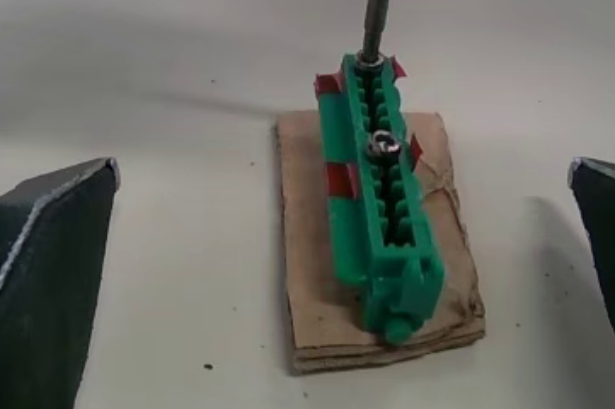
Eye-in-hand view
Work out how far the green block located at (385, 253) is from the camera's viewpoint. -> 8.7 centimeters
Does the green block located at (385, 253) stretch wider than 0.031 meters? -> no
